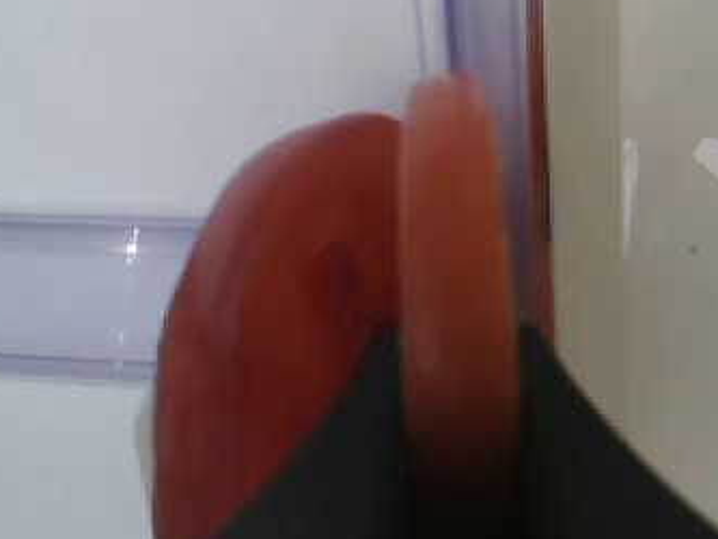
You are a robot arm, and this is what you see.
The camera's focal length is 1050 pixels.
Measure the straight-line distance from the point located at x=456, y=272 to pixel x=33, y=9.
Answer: They're about 0.126 metres apart.
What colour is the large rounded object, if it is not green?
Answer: Red
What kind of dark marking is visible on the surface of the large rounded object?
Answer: Spot
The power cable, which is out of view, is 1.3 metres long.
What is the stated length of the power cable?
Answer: The power cable is stated to be 1.3 metres long.
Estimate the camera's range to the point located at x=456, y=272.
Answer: The depth is 0.093 metres.
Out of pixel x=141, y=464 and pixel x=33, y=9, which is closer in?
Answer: That would be pixel x=33, y=9.
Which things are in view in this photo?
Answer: A large red rounded object, an orange-red upright strip, a blurry dark shape, clear ridged edges on a white surface and a cream panel are in view.
